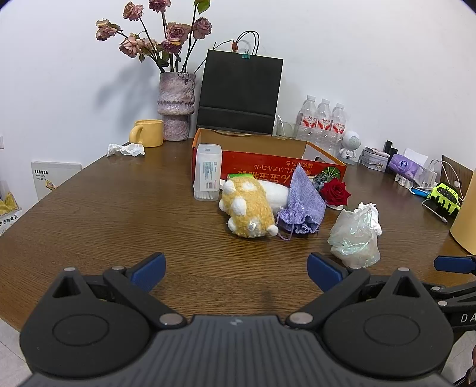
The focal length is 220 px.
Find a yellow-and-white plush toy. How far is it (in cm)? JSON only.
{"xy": [243, 200], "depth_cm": 27.3}
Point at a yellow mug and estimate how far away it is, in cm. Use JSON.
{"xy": [148, 132], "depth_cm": 60.6}
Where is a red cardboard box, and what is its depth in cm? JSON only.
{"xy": [271, 159], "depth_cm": 41.5}
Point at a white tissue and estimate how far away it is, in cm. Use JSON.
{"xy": [133, 149], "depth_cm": 56.0}
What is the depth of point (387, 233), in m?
0.342
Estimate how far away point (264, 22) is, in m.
0.628
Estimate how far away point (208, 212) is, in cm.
33.7
